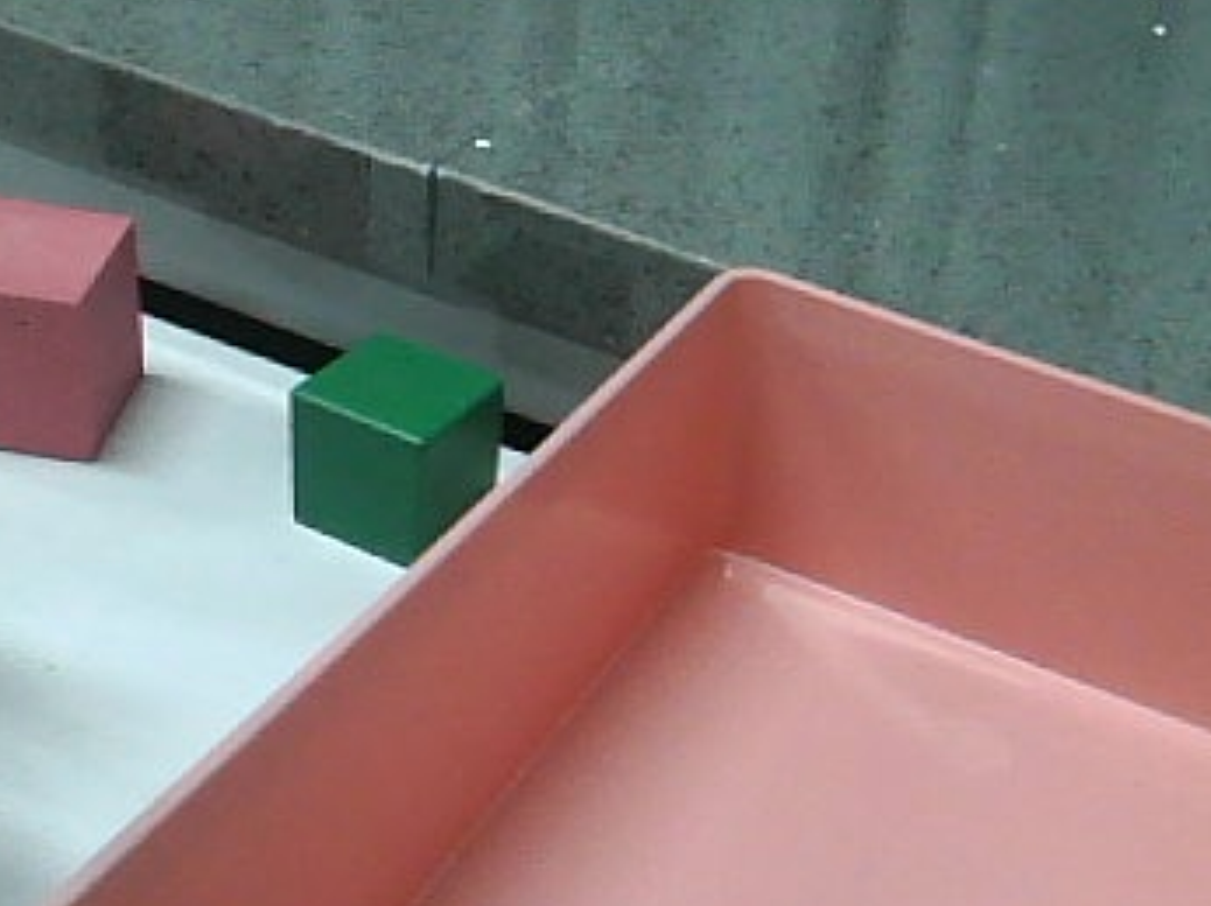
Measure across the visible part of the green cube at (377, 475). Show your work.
Actual size ~ 6.8 cm
Edges: (351, 545), (425, 349)
Size in the image = sqrt((425 - 351)**2 + (545 - 349)**2) = 210 px
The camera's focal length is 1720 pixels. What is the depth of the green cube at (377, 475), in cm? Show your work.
Depth = focal length * actual size / size in the image = 1720 * 6.8 / 210 = 55.7 cm
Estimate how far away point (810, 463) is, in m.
0.550
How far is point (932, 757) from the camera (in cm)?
51.4
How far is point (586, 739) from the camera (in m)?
0.494
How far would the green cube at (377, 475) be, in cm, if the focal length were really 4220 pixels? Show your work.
Depth = focal length * actual size / size in the image = 4220 * 6.8 / 210 = 136.6 cm
